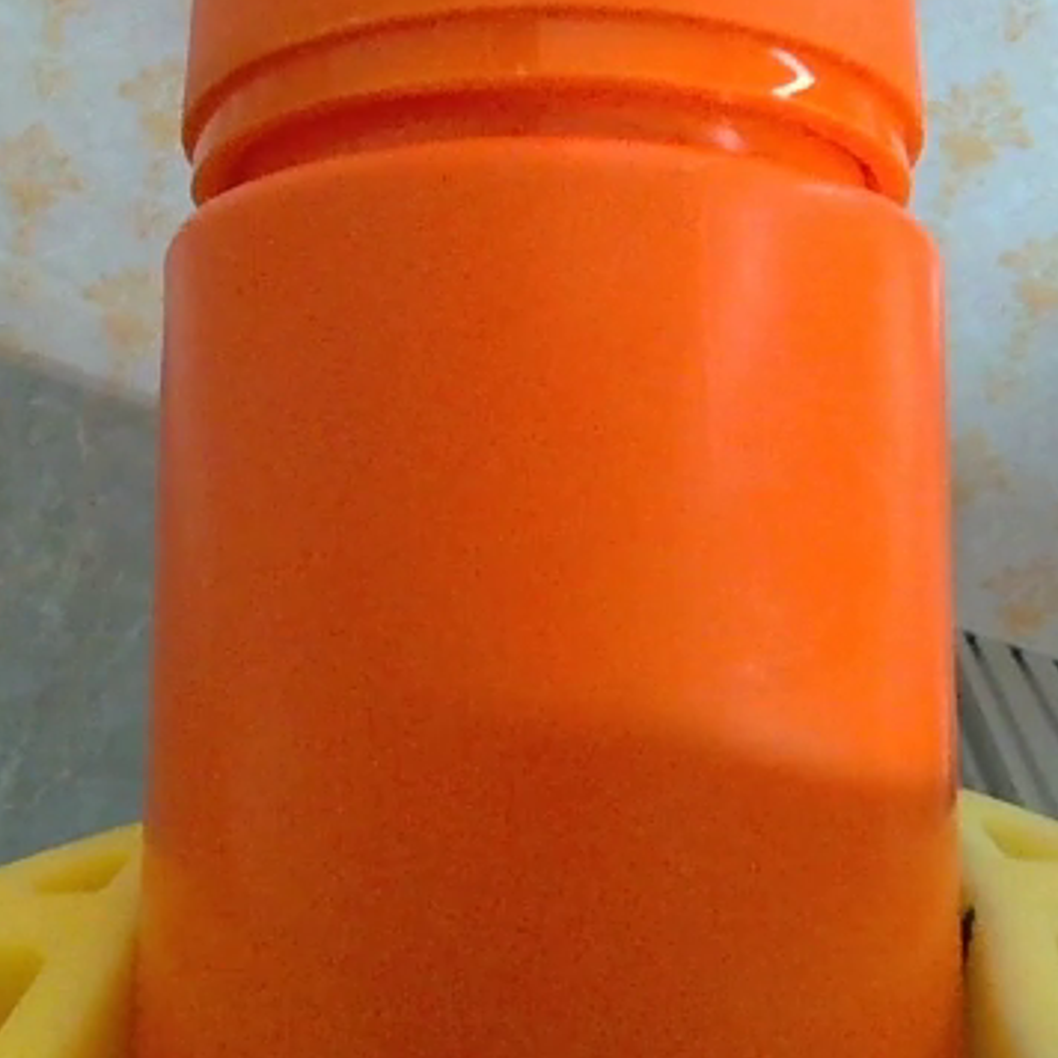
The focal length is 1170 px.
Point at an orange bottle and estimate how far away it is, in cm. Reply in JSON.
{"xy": [554, 794], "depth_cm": 5.5}
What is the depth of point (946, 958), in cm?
6.4
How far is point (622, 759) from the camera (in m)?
0.06
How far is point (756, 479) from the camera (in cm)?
5.8
